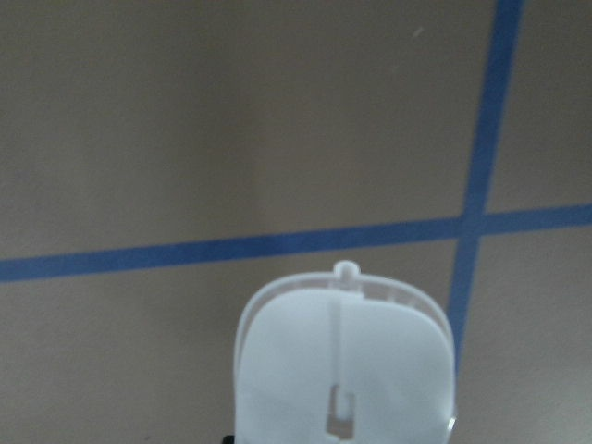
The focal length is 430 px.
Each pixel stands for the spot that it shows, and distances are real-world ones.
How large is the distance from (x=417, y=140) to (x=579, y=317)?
13.1 centimetres

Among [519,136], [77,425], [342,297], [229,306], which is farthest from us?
[77,425]

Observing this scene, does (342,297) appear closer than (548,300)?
Yes

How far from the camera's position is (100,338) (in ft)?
0.66

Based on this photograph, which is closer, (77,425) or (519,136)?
(519,136)

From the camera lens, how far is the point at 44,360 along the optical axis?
20.2cm

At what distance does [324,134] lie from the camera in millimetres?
172

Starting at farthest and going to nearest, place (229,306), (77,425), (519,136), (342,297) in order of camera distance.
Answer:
(77,425) > (229,306) > (519,136) > (342,297)

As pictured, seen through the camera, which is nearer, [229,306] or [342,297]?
[342,297]

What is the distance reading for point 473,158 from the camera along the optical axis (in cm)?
18.1

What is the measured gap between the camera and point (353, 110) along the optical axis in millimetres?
169

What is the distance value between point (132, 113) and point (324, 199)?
0.08 meters

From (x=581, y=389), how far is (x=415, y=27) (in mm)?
214

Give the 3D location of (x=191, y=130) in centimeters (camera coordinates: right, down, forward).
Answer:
(-4.1, -3.7, 16.9)

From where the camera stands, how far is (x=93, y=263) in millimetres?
187

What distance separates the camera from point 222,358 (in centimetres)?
21.1

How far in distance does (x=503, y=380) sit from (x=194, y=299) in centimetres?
16.8

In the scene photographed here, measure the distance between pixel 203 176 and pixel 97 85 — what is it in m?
0.05

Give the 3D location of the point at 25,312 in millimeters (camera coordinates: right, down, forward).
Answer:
(-121, 39, 191)

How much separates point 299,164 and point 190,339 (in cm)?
10.0

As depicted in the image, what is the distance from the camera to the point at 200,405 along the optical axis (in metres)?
0.22

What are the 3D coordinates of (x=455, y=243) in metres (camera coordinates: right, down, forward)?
(0.073, 0.009, 0.196)

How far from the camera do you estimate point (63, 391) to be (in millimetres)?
212
